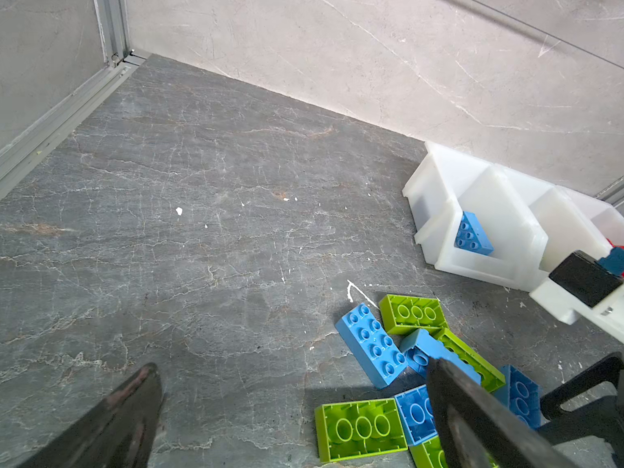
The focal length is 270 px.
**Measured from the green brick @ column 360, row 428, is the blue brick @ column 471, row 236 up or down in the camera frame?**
up

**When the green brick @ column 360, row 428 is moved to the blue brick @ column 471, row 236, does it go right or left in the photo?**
right

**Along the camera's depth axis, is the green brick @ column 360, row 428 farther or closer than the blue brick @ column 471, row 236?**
closer

